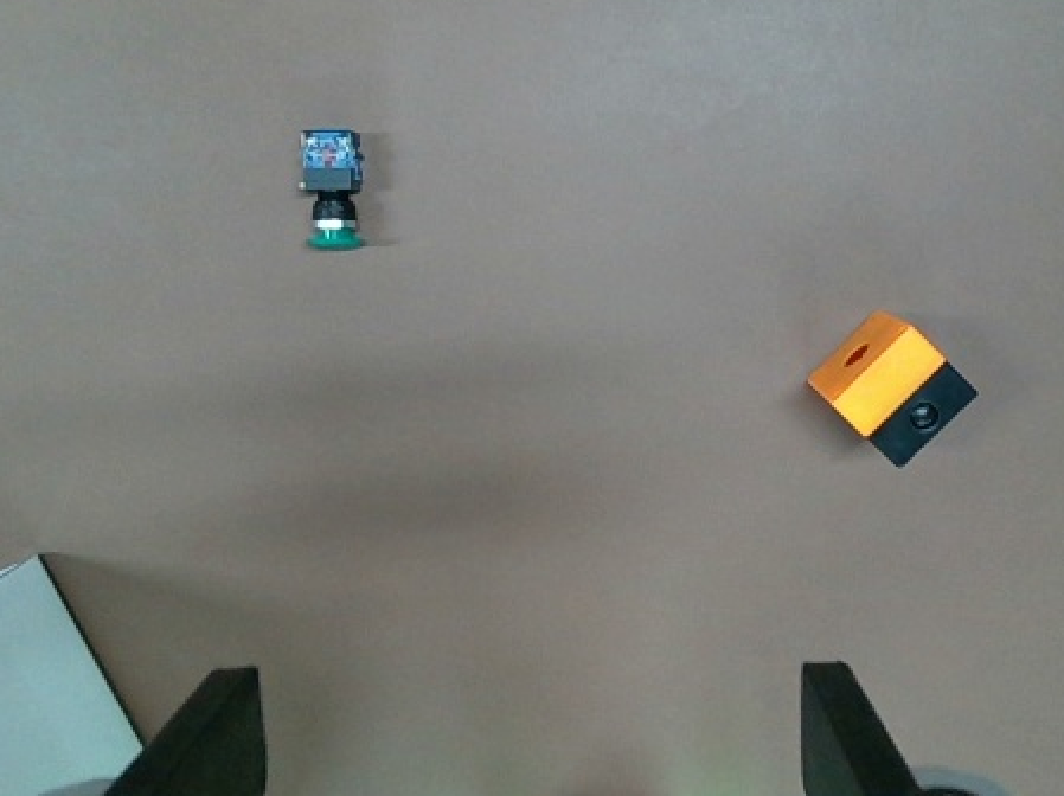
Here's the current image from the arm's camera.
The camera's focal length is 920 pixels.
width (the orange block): 2.8 inches
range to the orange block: 23.1 inches
